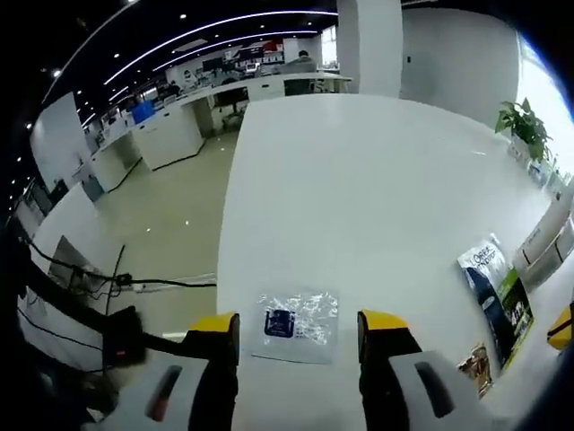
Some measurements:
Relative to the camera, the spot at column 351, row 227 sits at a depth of 188 mm.
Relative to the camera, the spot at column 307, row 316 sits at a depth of 134 mm.
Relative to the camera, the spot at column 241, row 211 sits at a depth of 215 mm.
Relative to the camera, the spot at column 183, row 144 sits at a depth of 1857 mm.
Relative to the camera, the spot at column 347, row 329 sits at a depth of 125 mm.
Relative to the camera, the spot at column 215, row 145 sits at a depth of 2148 mm.
